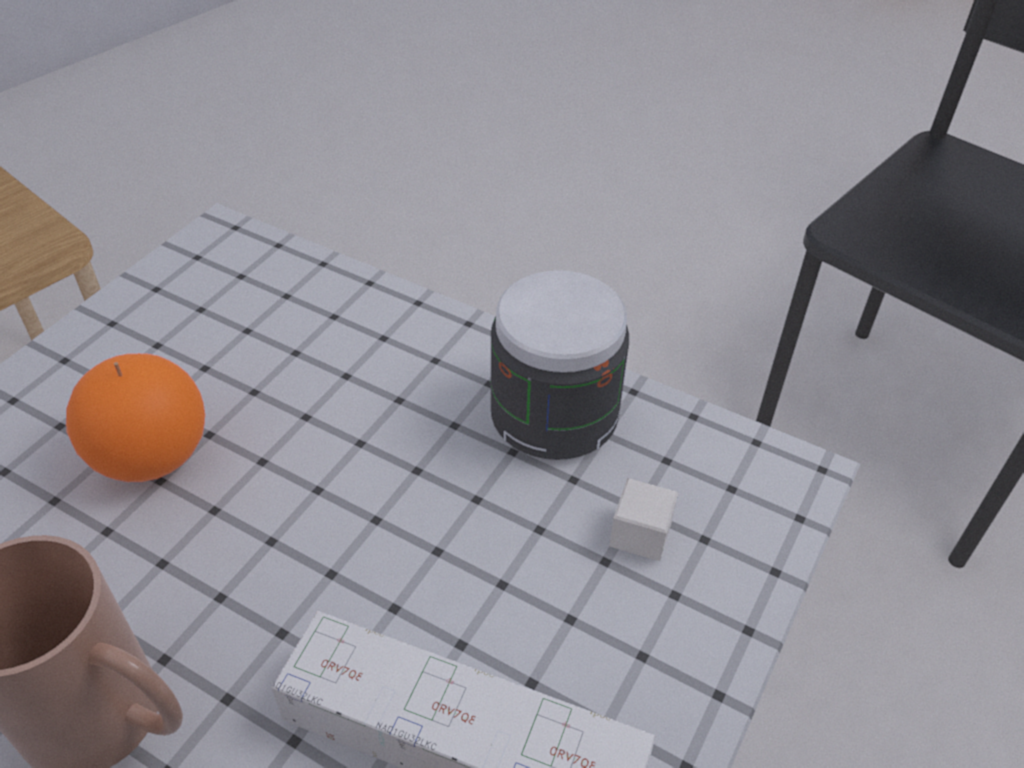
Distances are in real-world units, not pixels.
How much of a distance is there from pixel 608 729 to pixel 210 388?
376 millimetres

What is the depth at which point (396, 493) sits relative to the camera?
631 mm

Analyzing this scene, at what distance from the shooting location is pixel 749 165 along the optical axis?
2.37 metres

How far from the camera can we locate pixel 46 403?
0.68 metres

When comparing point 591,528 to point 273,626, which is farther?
point 591,528

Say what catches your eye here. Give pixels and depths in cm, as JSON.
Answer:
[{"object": "mug", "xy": [75, 678], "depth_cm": 44.7}, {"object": "box", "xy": [438, 708], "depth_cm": 49.0}]

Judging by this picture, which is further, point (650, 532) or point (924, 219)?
point (924, 219)

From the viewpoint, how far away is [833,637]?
148.7 centimetres

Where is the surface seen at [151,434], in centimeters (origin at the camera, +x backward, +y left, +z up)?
(-58.9, 21.8, -3.1)

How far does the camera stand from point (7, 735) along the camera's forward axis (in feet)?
1.55

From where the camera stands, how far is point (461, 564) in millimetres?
595

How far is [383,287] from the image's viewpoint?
0.77 metres

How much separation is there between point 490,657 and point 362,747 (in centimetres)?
8.7

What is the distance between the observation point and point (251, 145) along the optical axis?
7.860 feet

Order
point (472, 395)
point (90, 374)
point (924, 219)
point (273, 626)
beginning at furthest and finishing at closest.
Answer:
point (924, 219) → point (472, 395) → point (90, 374) → point (273, 626)

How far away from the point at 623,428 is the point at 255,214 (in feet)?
5.63

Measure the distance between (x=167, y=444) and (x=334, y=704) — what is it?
20.4cm

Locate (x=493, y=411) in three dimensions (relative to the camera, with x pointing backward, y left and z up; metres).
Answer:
(-0.657, 0.013, -0.019)
